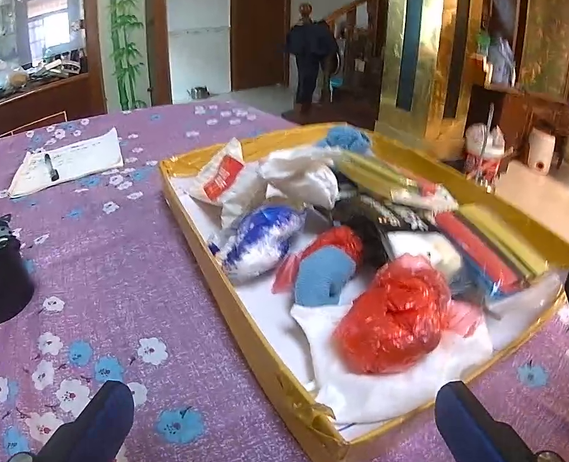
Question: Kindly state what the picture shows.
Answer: The picture shows an open, gold-edged box of assorted wrapped and crumpled items on a table with a purple floral tablecloth.

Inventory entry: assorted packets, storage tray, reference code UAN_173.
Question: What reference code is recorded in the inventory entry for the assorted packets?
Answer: The recorded reference code is UAN_173.

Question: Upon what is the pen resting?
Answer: A sheet of white paper

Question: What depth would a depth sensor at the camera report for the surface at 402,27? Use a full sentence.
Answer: The estimated depth of the surface at 402,27 from the camera is 187.9 cm.

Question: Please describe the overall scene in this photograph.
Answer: A shallow box with gold-coloured edges rests on a table covered by a purple floral cloth, and it holds crumpled red plastic, white tissues, blue items and various packets. A pen and paper lie further back on the table. Behind it is a room with wooden furnishings, a staircase and a green bamboo design on the wall.

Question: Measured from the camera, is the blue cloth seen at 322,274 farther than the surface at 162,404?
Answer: yes

